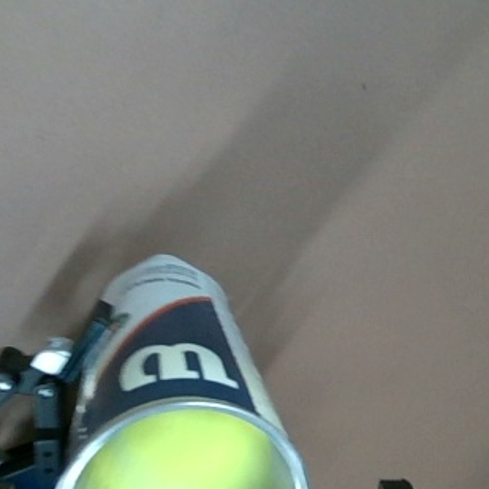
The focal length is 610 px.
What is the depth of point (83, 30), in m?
0.312
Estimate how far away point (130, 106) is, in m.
0.329
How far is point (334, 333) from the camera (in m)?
0.403
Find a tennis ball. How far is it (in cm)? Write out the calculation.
Location: (181, 469)
Opposite edges: (82, 482), (270, 468)
Apparent size = sqrt((270 - 82)**2 + (482 - 468)**2) = 189 px
Actual size ~ 5.5 cm
Distance = focal length * actual size / apparent size = 610 * 5.5 / 189 = 17.8 cm
